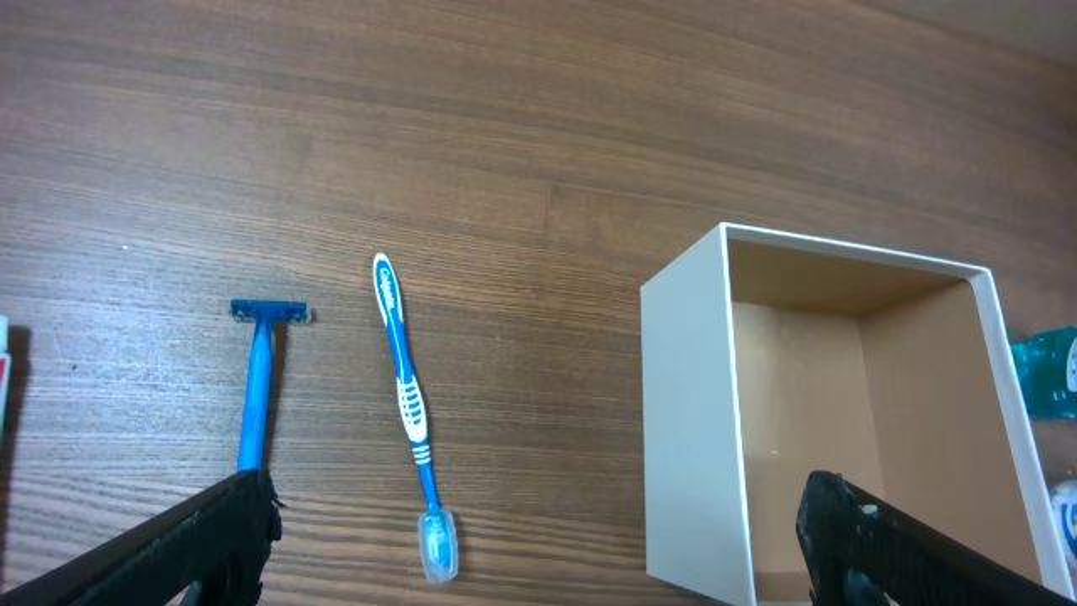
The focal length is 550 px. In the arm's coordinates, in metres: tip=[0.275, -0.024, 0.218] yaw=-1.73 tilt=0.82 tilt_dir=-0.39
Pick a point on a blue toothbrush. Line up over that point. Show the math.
Blue toothbrush: pixel (435, 520)
Where the gripper would land: (439, 496)
Error right in the picture ≈ -0.003 m
Error up in the picture ≈ -0.013 m
Picture right, in the arm's axes = (cos(yaw), sin(yaw)) = (cos(-1.73), sin(-1.73)) = (-0.159, -0.987)
Picture up, in the arm's axes = (-sin(yaw), cos(yaw)) = (0.987, -0.159)
Move = error right × picture right + error up × picture up = -0.003 × (-0.159, -0.987) + (-0.013) × (0.987, -0.159) = (-0.012, 0.005) m
Target = tip + move = (0.275, -0.024) + (-0.012, 0.005) = (0.263, -0.019) m
Distance to move = √((-0.012)² + 0.005²) = 0.013 m
Lined up already (within 0.02 m)? 0.013 < 0.02, so yes
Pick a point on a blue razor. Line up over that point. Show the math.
Blue razor: pixel (263, 312)
Where the gripper would land: (439, 496)
Error right in the picture ≈ -0.104 m
Error up in the picture ≈ 0.096 m
Picture right, in the arm's axes = (cos(yaw), sin(yaw)) = (cos(-1.73), sin(-1.73)) = (-0.159, -0.987)
Picture up, in the arm's axes = (-sin(yaw), cos(yaw)) = (0.987, -0.159)
Move = error right × picture right + error up × picture up = -0.104 × (-0.159, -0.987) + 0.096 × (0.987, -0.159) = (0.111, 0.087) m
Target = tip + move = (0.275, -0.024) + (0.111, 0.087) = (0.386, 0.063) m
Distance to move = √(0.111² + 0.087²) = 0.141 m
Lined up already (within 0.02 m)? 0.141 ≥ 0.02, so no
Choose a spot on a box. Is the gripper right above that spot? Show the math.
Box: pixel (828, 364)
Where the gripper would land: (439, 496)
Error right in the picture ≈ 0.276 m
Error up in the picture ≈ 0.093 m
Picture right, in the arm's axes = (cos(yaw), sin(yaw)) = (cos(-1.73), sin(-1.73)) = (-0.159, -0.987)
Picture up, in the arm's axes = (-sin(yaw), cos(yaw)) = (0.987, -0.159)
Move = error right × picture right + error up × picture up = 0.276 × (-0.159, -0.987) + 0.093 × (0.987, -0.159) = (0.048, -0.287) m
Target = tip + move = (0.275, -0.024) + (0.048, -0.287) = (0.323, -0.311) m
Distance to move = √(0.048² + (-0.287)²) = 0.291 m
Lined up (within 0.02 m)? 0.291 ≥ 0.02, so no
